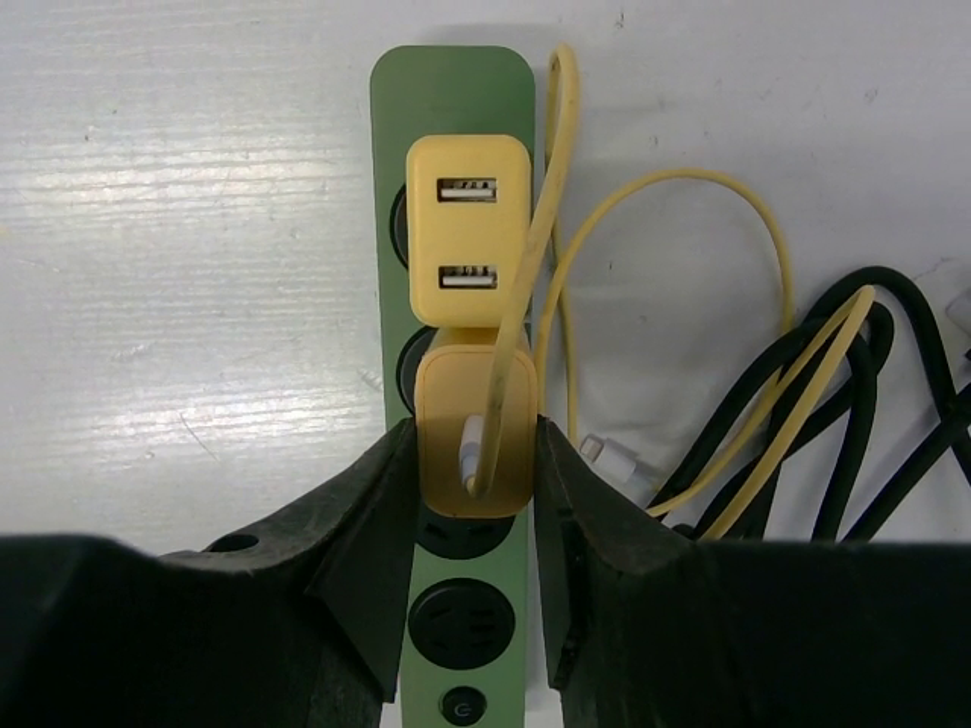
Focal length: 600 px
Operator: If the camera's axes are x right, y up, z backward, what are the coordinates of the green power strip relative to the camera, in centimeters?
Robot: (-1.8, 7.1, -15.5)
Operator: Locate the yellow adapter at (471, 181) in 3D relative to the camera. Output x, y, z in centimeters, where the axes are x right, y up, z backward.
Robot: (-0.6, 3.8, -12.4)
